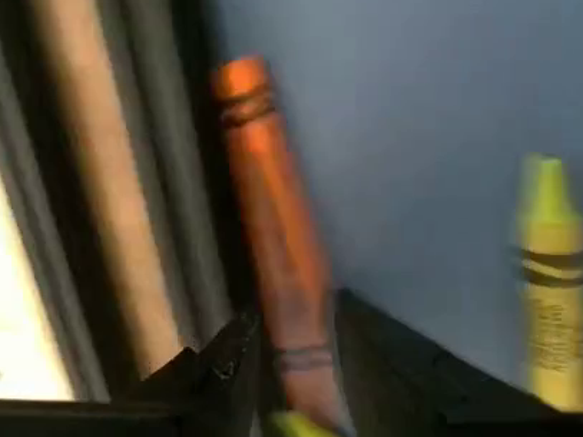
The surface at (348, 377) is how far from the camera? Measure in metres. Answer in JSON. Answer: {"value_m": 0.093}
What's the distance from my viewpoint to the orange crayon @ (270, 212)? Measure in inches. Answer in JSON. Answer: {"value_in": 4.0}
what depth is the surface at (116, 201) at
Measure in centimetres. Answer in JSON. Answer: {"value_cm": 11.2}
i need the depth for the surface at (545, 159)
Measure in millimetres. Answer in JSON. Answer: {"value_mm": 84}
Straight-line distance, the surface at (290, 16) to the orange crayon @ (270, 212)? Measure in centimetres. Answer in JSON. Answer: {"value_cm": 4.0}
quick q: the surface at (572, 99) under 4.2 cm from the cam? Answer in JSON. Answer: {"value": false}
